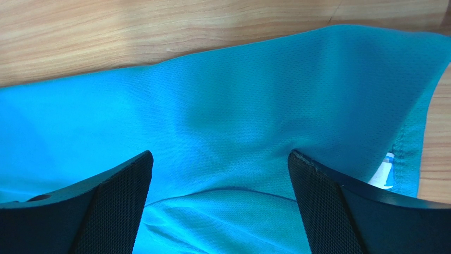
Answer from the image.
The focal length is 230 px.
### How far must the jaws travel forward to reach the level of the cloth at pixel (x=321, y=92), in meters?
~0.012 meters

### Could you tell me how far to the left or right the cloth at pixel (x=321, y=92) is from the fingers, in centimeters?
5.5 centimeters right

